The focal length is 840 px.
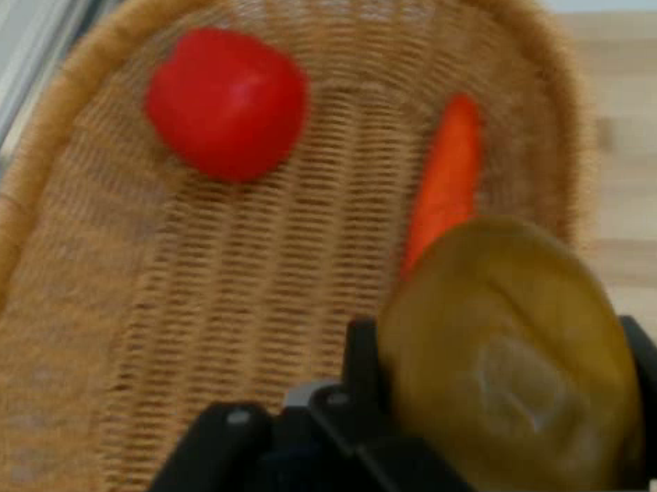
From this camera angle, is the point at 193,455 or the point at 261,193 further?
the point at 261,193

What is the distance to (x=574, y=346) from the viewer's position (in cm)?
14.7

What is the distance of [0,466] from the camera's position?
0.368 metres

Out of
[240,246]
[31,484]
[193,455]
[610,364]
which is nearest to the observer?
[193,455]

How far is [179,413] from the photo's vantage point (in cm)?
39.5

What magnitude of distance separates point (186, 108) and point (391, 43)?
119 millimetres

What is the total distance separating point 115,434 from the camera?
397 millimetres

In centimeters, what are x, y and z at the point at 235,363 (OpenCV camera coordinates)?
(-4.4, 5.6, 40.3)

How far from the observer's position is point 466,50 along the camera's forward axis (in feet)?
1.363

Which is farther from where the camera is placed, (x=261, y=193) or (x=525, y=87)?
(x=261, y=193)

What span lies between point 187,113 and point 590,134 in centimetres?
17.8

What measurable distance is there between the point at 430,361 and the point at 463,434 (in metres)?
0.014

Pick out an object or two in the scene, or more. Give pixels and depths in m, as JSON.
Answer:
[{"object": "basket", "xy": [98, 340], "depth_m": 0.414}, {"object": "potato", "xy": [508, 361], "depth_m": 0.145}]

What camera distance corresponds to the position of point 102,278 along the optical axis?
42.3 centimetres

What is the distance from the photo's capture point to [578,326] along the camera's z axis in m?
0.150

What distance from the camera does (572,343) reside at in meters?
0.148

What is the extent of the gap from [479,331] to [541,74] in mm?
249

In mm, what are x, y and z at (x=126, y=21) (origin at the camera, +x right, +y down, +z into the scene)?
(-100, -111, 415)
